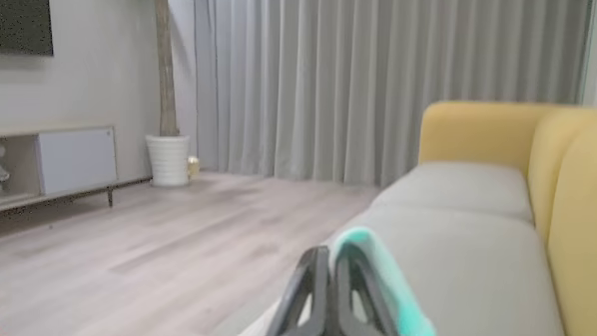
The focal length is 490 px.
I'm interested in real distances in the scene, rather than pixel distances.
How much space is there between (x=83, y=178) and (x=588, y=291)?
2.672 metres

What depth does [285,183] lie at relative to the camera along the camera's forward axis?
3964 millimetres

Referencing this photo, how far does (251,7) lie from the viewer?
418.1 centimetres

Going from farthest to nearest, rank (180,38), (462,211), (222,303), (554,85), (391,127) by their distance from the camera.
1. (180,38)
2. (391,127)
3. (554,85)
4. (222,303)
5. (462,211)

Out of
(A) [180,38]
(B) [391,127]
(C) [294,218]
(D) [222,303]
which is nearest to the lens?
(D) [222,303]

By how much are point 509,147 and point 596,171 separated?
1.830m

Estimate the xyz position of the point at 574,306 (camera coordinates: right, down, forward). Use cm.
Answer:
(48.7, 24.2, 81.6)

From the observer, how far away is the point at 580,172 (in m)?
1.028

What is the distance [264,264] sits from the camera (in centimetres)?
207.2

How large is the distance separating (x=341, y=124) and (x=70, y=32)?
6.504ft

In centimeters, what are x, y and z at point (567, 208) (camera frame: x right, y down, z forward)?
(63.4, 9.4, 111.8)

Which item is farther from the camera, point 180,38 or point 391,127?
point 180,38

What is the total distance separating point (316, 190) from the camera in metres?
3.722

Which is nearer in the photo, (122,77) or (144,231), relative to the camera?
(144,231)

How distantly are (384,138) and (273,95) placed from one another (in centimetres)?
101.4

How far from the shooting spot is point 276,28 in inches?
162.15

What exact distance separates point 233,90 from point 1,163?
2.047 meters

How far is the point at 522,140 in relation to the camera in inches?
101.92

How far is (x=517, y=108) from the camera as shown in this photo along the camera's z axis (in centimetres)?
267.7

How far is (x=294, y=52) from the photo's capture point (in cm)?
408.5

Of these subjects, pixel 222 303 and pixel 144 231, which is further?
pixel 144 231

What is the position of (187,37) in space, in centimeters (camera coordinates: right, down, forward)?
(-93.3, -108.9, 435.5)

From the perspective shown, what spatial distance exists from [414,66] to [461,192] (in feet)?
6.778
